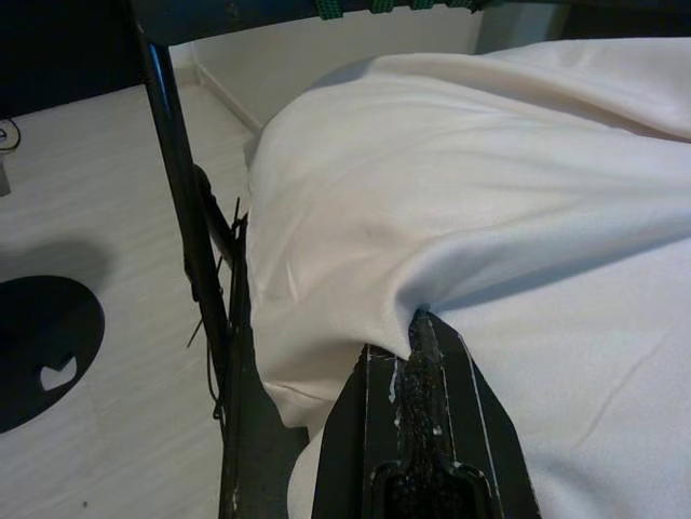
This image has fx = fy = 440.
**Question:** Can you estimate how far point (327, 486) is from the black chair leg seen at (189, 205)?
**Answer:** 285 millimeters

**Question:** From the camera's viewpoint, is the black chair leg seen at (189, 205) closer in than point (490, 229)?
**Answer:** no

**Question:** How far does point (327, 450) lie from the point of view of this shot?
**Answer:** 72 millimeters

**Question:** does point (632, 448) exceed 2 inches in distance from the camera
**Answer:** yes

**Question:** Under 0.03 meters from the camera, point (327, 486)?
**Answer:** no

